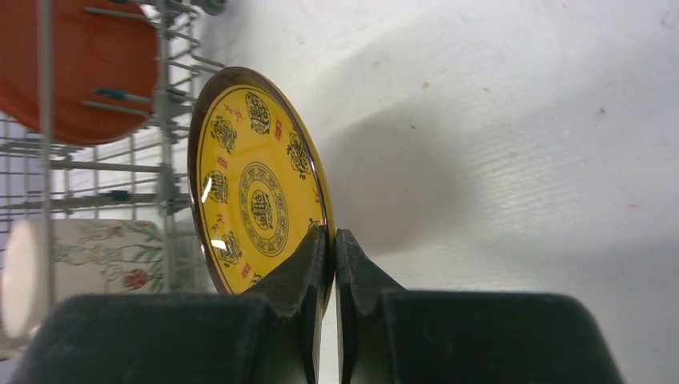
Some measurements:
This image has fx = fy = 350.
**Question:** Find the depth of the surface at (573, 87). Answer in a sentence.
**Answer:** In camera coordinates, the surface at (573, 87) has a depth of 0.199 m.

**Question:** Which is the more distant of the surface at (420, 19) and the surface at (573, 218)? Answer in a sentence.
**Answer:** For the surface at (420, 19) versus the surface at (573, 218), the deeper object is the surface at (420, 19).

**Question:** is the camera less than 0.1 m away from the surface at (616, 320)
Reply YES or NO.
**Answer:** NO

